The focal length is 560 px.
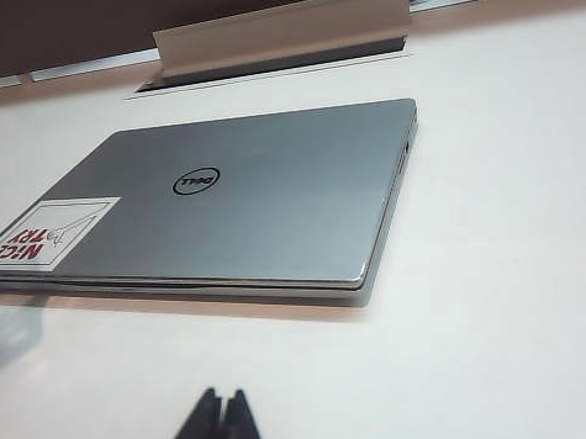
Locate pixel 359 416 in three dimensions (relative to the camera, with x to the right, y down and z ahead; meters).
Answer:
(0.030, 0.089, 0.259)

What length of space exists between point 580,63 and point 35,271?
472 millimetres

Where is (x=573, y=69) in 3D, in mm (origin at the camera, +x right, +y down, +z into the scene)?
(238, -127, 480)

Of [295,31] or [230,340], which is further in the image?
[295,31]

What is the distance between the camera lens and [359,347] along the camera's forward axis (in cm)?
29.2

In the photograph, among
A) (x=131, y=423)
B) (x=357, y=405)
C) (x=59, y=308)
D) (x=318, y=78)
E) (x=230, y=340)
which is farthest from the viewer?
(x=318, y=78)

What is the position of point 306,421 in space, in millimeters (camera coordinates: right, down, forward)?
(6, 93, 264)

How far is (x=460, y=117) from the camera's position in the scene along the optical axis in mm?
462

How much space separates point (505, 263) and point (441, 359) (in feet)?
0.246

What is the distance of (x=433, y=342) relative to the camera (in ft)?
0.926

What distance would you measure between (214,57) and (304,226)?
50.9 centimetres

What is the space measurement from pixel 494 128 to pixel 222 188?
213mm

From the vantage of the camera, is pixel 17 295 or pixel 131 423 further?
pixel 17 295

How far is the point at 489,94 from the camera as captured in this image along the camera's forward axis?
48.3 centimetres

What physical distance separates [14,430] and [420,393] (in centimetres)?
21.6

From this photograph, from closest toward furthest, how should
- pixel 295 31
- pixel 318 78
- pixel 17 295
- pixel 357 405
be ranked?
pixel 357 405 < pixel 17 295 < pixel 318 78 < pixel 295 31

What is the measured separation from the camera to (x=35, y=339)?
367 mm

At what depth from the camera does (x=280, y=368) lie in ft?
0.964

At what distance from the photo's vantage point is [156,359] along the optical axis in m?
0.322

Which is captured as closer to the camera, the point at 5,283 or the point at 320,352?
the point at 320,352

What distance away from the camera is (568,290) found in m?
0.288

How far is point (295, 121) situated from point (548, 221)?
23.4 centimetres

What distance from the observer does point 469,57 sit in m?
0.559
